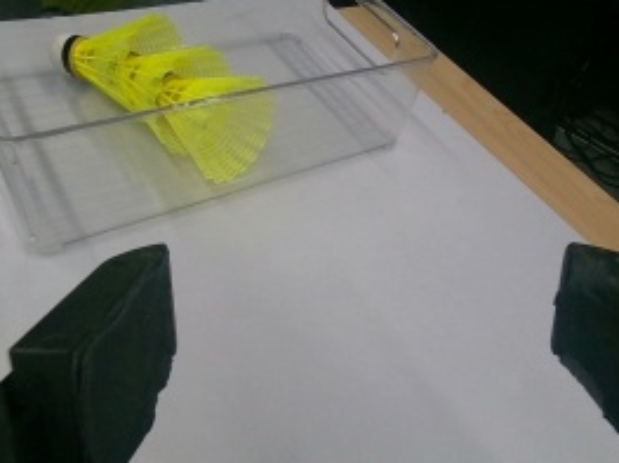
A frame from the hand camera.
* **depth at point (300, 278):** 28.8 cm.
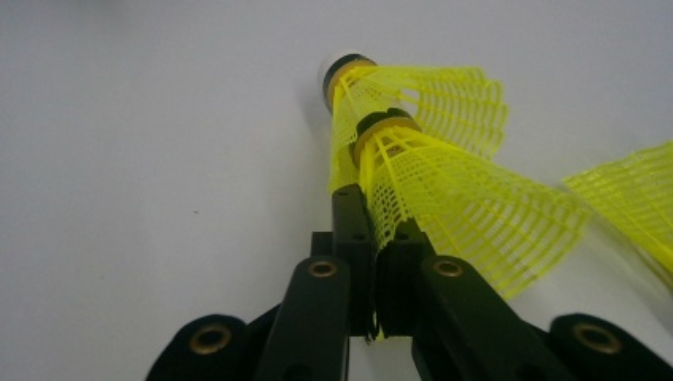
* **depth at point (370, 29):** 20.1 cm.
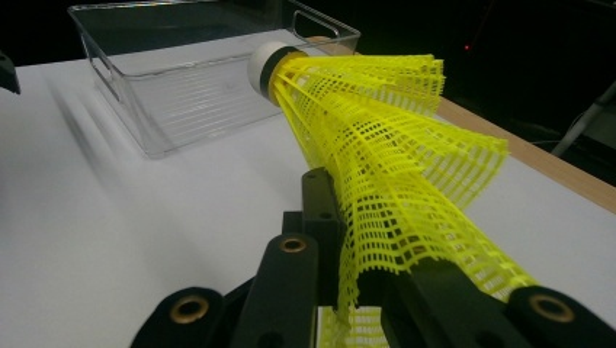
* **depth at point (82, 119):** 30.1 cm.
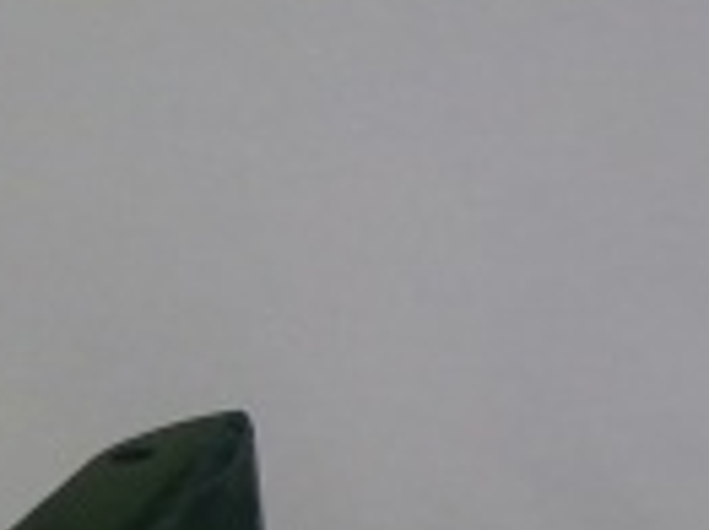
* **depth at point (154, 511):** 8.0 cm.
